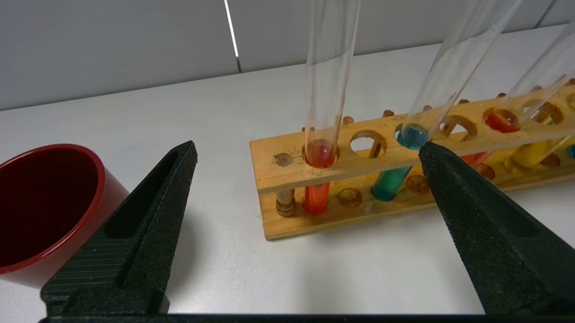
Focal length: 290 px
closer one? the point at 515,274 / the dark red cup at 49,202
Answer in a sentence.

For the point at 515,274 versus the dark red cup at 49,202, closer to the camera is the point at 515,274.

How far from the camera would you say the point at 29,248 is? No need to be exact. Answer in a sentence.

Seen from the camera, the point at 29,248 lies at a depth of 20 centimeters.

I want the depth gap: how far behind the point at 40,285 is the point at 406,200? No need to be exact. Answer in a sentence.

The additional distance from the camera to the point at 406,200, beyond the point at 40,285, is 7 centimeters.

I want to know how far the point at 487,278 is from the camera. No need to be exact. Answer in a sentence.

From the lens, the point at 487,278 is about 8 centimeters away.

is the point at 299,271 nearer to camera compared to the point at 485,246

No.

